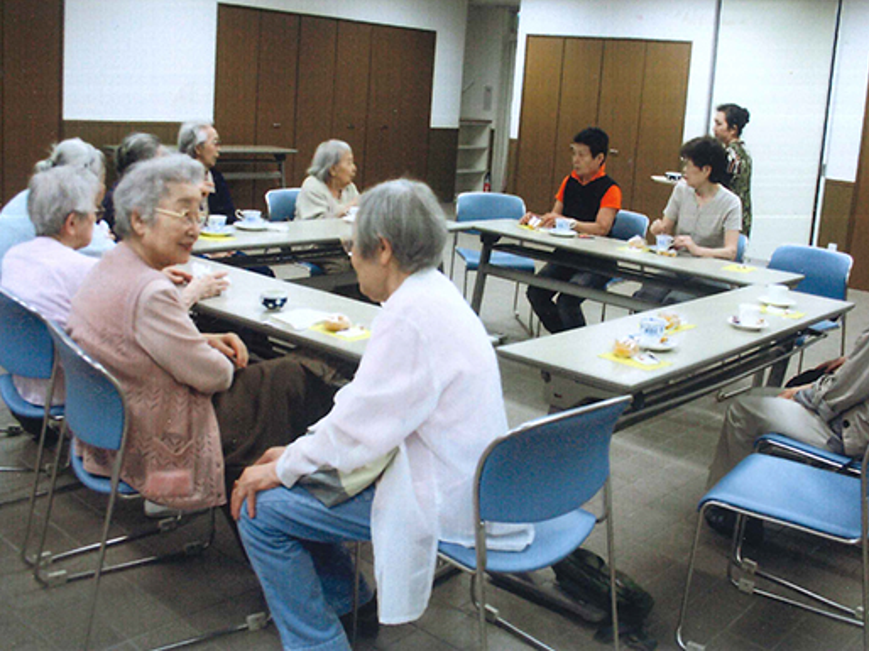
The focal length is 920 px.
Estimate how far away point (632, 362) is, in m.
2.871
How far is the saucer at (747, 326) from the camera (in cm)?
345.5
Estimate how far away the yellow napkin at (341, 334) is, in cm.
295.2
